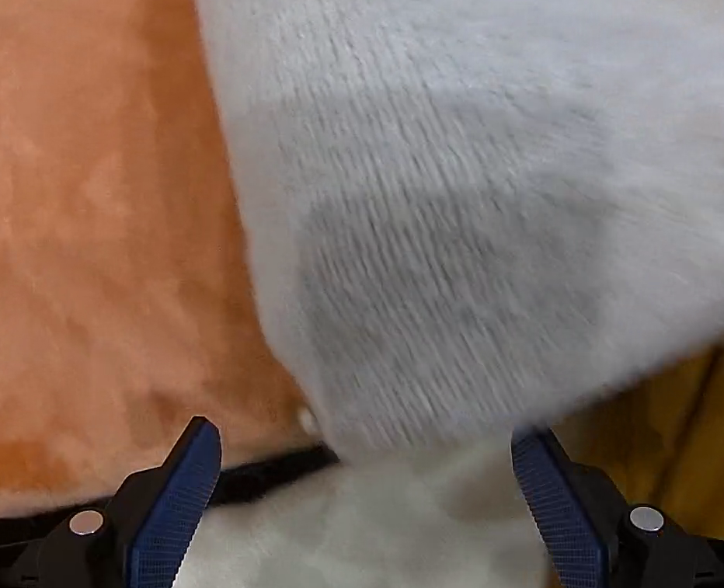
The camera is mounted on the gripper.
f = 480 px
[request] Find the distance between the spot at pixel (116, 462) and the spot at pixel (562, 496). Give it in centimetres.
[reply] 12.3 centimetres
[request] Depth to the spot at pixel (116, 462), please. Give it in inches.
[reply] 5.0 inches
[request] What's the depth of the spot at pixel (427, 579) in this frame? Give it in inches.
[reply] 5.5 inches
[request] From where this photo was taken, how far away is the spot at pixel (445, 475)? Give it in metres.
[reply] 0.150 metres
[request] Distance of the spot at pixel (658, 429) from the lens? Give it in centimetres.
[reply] 15.6 centimetres
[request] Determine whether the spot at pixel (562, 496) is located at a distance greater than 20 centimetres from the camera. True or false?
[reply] false
